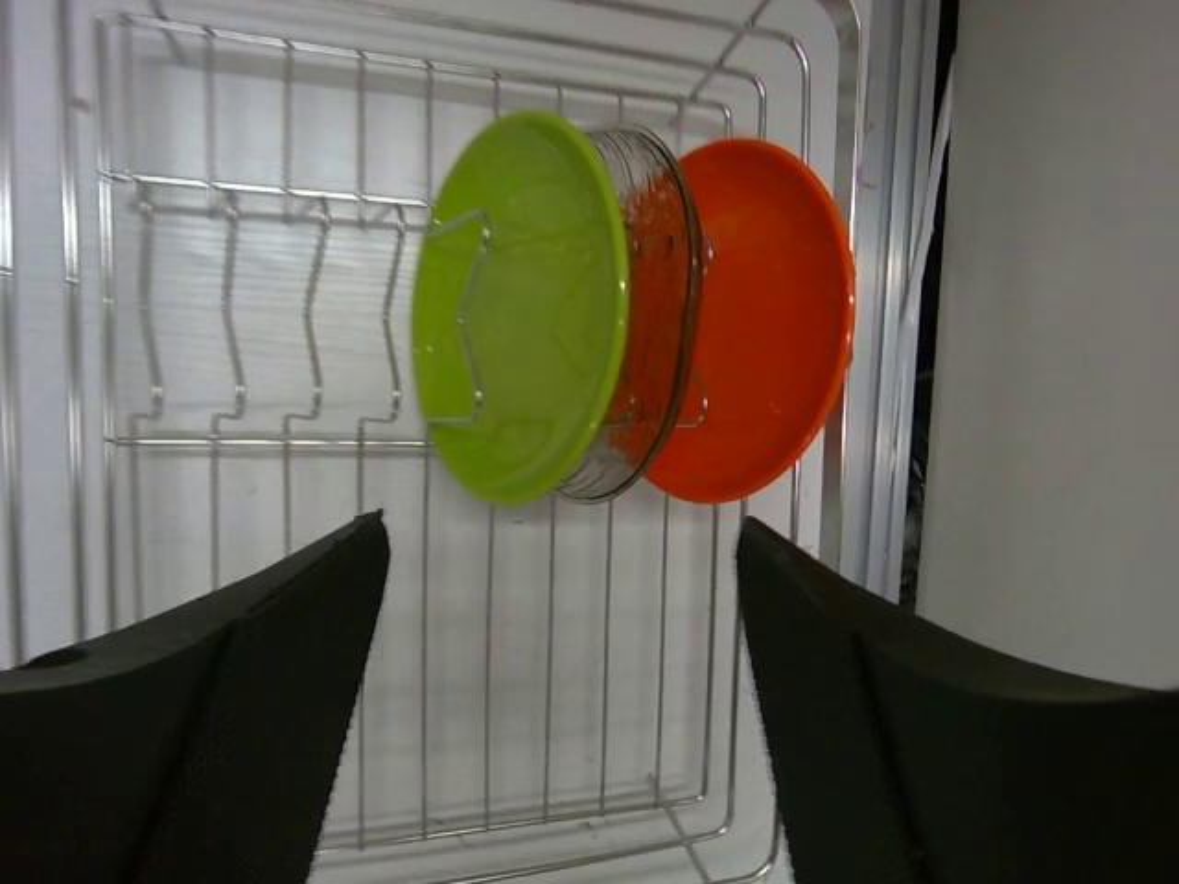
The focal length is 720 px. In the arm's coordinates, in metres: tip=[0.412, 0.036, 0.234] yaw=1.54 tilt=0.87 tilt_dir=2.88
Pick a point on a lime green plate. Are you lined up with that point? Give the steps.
Lime green plate: pixel (518, 354)
Spot straight below the gripper: (476, 474)
Offset right in the picture ≈ 0.013 m
Offset up in the picture ≈ 0.047 m
Picture right, in the arm's axes = (cos(yaw), sin(yaw)) = (cos(1.54), sin(1.54)) = (0.031, 1.000)
Picture up, in the arm's axes = (-sin(yaw), cos(yaw)) = (-1.000, 0.031)
Move = offset right * picture right + offset up * picture up = 0.013 * (0.031, 1.000) + 0.047 * (-1.000, 0.031) = (-0.047, 0.014) m
Goal = tip + move = (0.412, 0.036) + (-0.047, 0.014) = (0.365, 0.050) m
Length of the move = sqrt((-0.047)^2 + 0.014^2) = 0.049 m
Lined up (within 0.02 m)? 0.049 >= 0.02, so no
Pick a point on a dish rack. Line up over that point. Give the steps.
Dish rack: pixel (555, 726)
Spot straight below the gripper: (476, 474)
Offset right in the picture ≈ 0.051 m
Offset up in the picture ≈ -0.143 m
Picture right, in the arm's axes = (cos(yaw), sin(yaw)) = (cos(1.54), sin(1.54)) = (0.031, 1.000)
Picture up, in the arm's axes = (-sin(yaw), cos(yaw)) = (-1.000, 0.031)
Move = offset right * picture right + offset up * picture up = 0.051 * (0.031, 1.000) + (-0.143) * (-1.000, 0.031) = (0.145, 0.047) m
Goal = tip + move = (0.412, 0.036) + (0.145, 0.047) = (0.557, 0.083) m
Length of the move = sqrt(0.145^2 + 0.047^2) = 0.152 m
Lined up to begin with (within 0.02 m)? 0.152 >= 0.02, so no
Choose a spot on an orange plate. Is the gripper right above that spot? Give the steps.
Orange plate: pixel (776, 321)
Spot straight below the gripper: (476, 474)
Offset right in the picture ≈ 0.109 m
Offset up in the picture ≈ 0.061 m
Picture right, in the arm's axes = (cos(yaw), sin(yaw)) = (cos(1.54), sin(1.54)) = (0.031, 1.000)
Picture up, in the arm's axes = (-sin(yaw), cos(yaw)) = (-1.000, 0.031)
Move = offset right * picture right + offset up * picture up = 0.109 * (0.031, 1.000) + 0.061 * (-1.000, 0.031) = (-0.058, 0.111) m
Goal = tip + move = (0.412, 0.036) + (-0.058, 0.111) = (0.354, 0.147) m
Length of the move = sqrt((-0.058)^2 + 0.111^2) = 0.125 m
Lined up (within 0.02 m)? 0.125 >= 0.02, so no
